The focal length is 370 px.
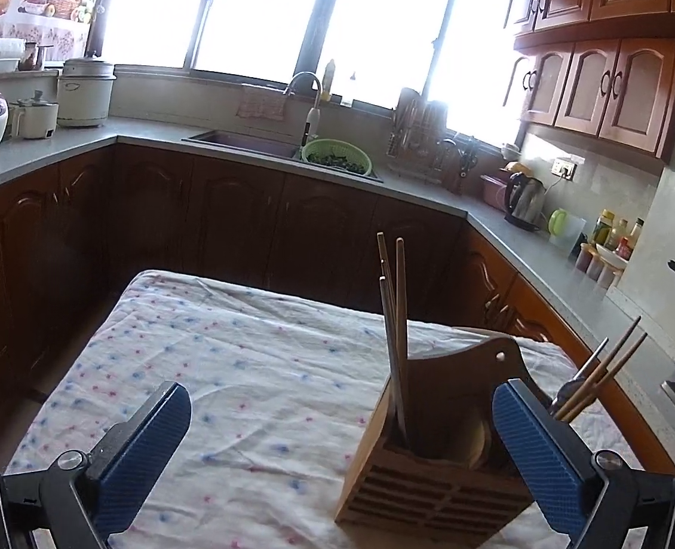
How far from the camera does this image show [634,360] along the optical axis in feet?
1.880

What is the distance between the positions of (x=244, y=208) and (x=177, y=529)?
1239 mm

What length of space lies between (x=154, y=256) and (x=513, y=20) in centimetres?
207.8

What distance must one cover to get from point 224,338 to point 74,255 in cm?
107.3

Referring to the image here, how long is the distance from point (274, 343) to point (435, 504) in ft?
0.952

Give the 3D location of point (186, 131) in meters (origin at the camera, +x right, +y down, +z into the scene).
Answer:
(-0.683, -0.646, 1.488)

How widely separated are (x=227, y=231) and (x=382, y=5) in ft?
4.917

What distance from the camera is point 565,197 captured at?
1505 mm

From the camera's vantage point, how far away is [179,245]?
4.610 feet

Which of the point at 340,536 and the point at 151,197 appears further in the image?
the point at 151,197

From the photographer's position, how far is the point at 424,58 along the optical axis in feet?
5.803

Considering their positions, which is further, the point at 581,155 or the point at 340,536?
the point at 581,155

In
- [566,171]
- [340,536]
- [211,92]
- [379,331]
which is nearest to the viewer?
[340,536]

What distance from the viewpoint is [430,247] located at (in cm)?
142.9

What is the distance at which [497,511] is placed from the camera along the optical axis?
0.752ft

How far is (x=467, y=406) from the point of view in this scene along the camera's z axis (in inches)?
10.28

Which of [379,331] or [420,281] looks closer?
[379,331]

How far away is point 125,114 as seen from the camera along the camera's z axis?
5.451 ft

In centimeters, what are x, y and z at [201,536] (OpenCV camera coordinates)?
(-10.6, 20.2, 21.9)

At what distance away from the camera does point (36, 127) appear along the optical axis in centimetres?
89.1

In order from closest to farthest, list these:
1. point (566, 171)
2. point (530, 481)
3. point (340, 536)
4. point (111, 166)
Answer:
1. point (530, 481)
2. point (340, 536)
3. point (111, 166)
4. point (566, 171)

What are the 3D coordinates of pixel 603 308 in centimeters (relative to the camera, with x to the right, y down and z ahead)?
(71.8, 9.2, 80.8)

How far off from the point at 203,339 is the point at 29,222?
863 millimetres
